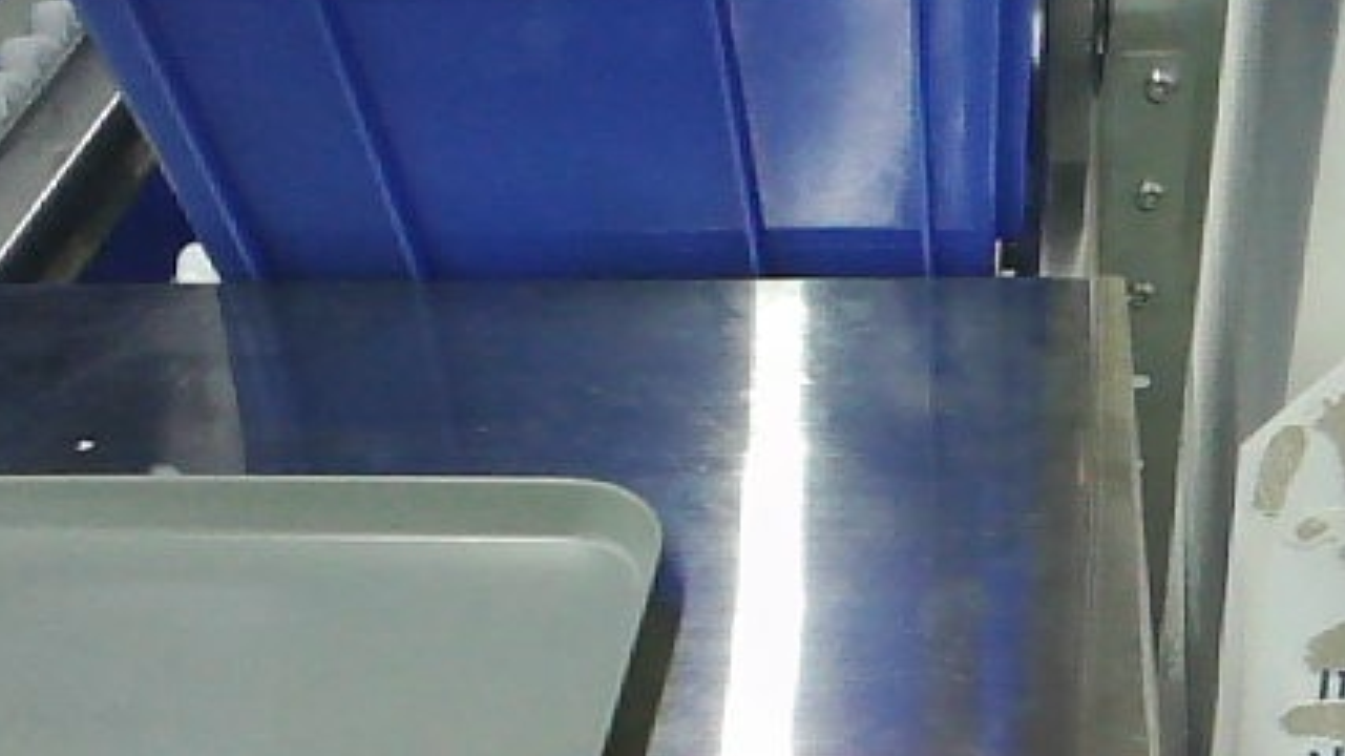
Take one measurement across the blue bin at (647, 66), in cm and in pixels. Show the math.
Real span ≈ 31.4 cm
Edge pixels: (114, 66), (1031, 66)
Span in pixels = 1031 − 114 = 917 px
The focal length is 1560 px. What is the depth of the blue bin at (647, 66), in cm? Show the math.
Depth = focal length × real span ÷ span in pixels = 1560 × 31.4 ÷ 917 = 53.4 cm
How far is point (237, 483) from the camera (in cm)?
46.9
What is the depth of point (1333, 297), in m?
0.78
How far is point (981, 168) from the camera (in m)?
0.55
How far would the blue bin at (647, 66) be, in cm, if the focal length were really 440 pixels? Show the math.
Depth = focal length × real span ÷ span in pixels = 440 × 31.4 ÷ 917 = 15.1 cm
